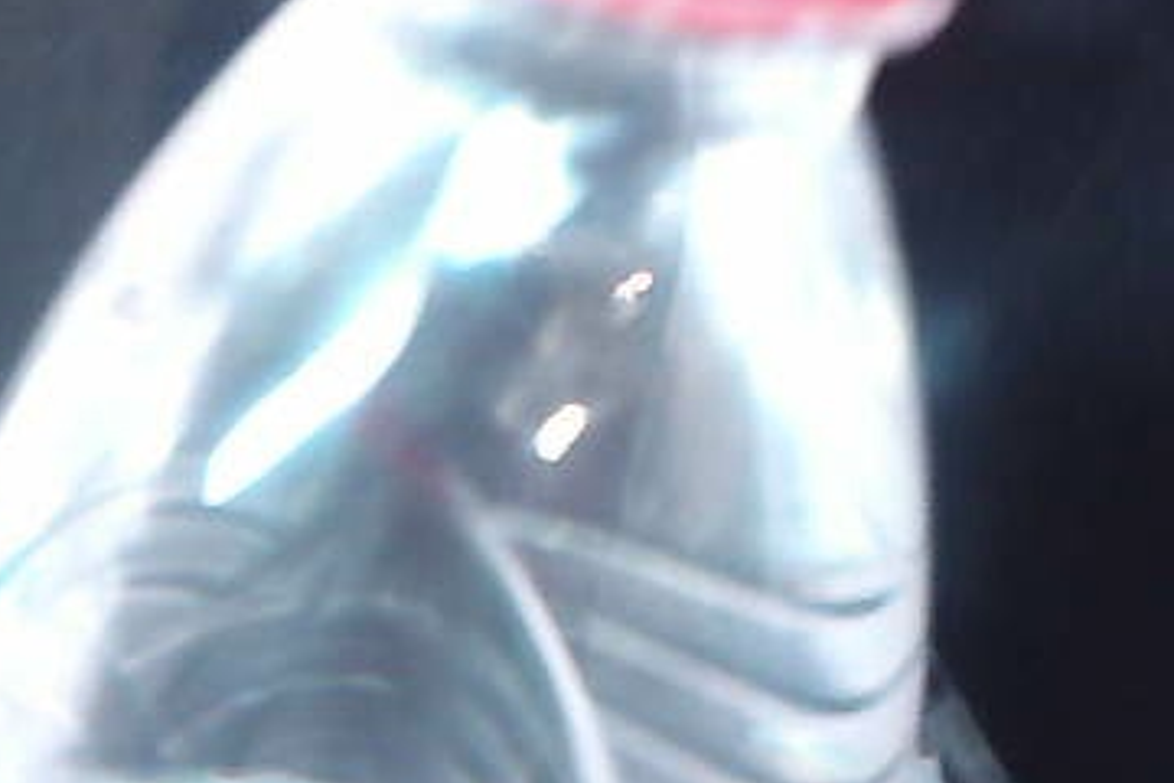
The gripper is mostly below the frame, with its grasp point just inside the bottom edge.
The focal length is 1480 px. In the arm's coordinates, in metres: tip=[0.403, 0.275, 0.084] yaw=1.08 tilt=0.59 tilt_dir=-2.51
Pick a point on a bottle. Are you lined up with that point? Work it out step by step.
Bottle: pixel (611, 719)
Where the gripper would land: (617, 514)
Offset right in the image ≈ 0.013 m
Offset up in the image ≈ 0.003 m
Image right, in the arm's axes = (cos(yaw), sin(yaw)) = (cos(1.08), sin(1.08)) = (0.471, 0.882)
Image up, in the arm's axes = (-sin(yaw), cos(yaw)) = (-0.882, 0.471)
Move = offset right × image right + offset up × image up = 0.013 × (0.471, 0.882) + 0.003 × (-0.882, 0.471) = (0.003, 0.013) m
Goal = tip + move = (0.403, 0.275) + (0.003, 0.013) = (0.406, 0.288) m
Distance to move = √(0.003² + 0.013²) = 0.013 m
Lined up (within 0.02 m)? 0.013 < 0.02, so yes
